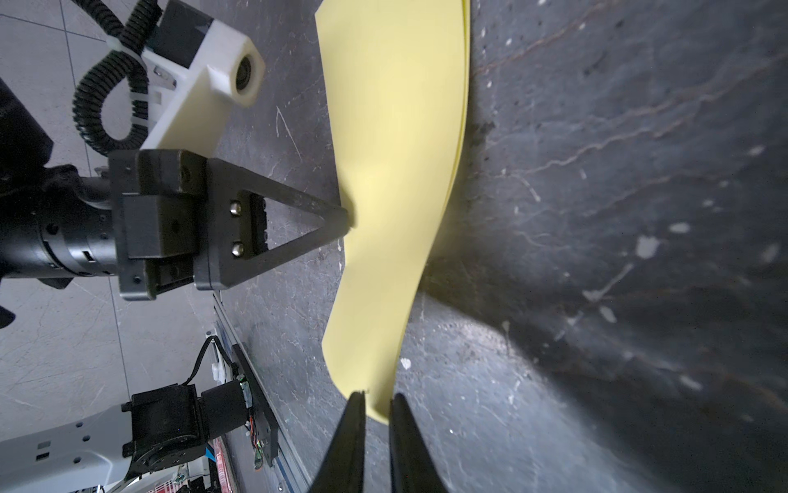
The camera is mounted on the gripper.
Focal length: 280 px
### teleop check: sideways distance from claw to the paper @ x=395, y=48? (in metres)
Just about 0.010 metres right.

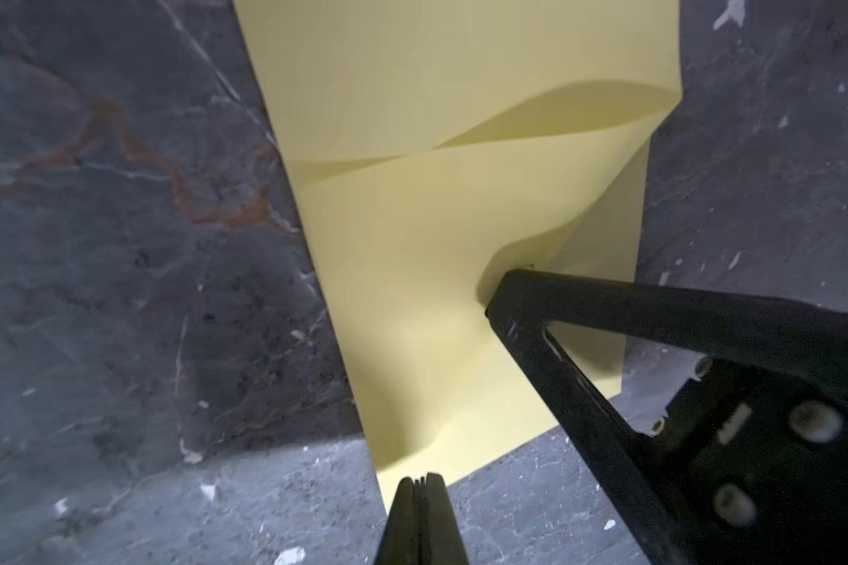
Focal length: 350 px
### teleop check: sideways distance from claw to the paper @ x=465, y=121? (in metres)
Just about 0.011 metres right.

